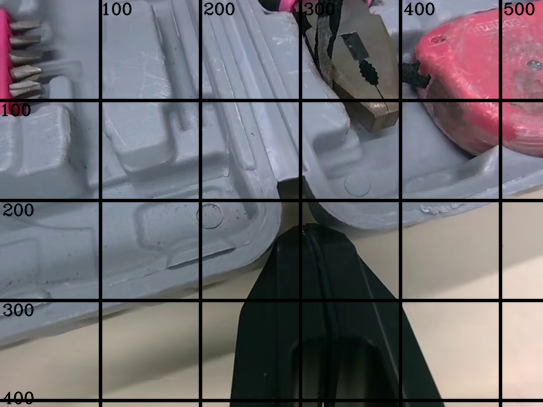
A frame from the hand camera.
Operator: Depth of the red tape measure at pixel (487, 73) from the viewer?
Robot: 10.0 centimetres
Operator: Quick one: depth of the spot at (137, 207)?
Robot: 9.9 centimetres
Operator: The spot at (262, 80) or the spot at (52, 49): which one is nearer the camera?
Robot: The spot at (262, 80)
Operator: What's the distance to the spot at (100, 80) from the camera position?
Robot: 11.4 centimetres
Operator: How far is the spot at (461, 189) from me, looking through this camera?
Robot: 8.9 centimetres
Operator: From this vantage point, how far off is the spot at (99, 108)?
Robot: 10.8 centimetres
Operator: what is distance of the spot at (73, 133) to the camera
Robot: 9.7 centimetres
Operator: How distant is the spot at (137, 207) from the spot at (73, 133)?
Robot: 2.8 centimetres
